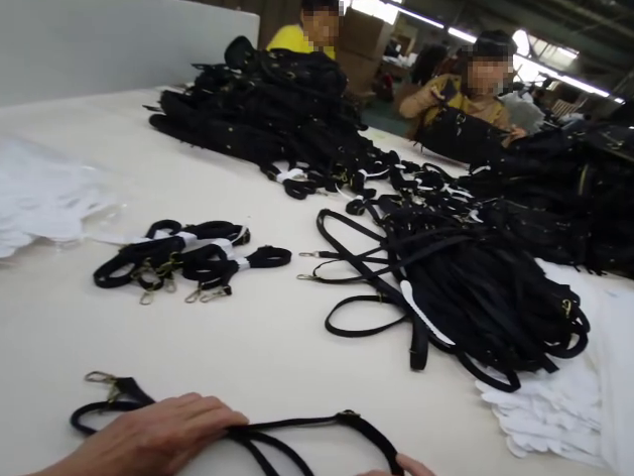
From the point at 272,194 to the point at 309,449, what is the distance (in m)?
0.71

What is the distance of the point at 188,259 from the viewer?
1.903 feet

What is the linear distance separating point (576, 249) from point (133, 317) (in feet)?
3.29

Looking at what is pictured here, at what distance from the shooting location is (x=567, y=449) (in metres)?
0.33

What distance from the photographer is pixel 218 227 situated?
0.65 metres

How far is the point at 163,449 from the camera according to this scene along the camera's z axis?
0.28m

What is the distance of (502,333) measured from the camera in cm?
44.6

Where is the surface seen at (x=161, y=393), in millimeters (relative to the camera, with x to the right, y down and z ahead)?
(-172, 233, 376)

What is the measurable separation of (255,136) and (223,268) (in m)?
0.55

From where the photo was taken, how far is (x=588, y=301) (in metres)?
0.65

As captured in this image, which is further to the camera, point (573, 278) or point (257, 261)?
point (573, 278)

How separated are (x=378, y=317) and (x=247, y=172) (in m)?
0.62

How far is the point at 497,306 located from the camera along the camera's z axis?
0.48 meters

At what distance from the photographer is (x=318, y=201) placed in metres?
0.88

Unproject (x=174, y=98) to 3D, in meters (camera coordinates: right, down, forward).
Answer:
(-0.334, -0.448, 0.976)

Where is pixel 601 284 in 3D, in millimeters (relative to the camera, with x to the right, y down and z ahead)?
(799, 164, 756)

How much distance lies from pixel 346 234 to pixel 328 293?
0.22m

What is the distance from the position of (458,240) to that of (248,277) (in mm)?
418

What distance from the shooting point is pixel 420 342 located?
445 millimetres
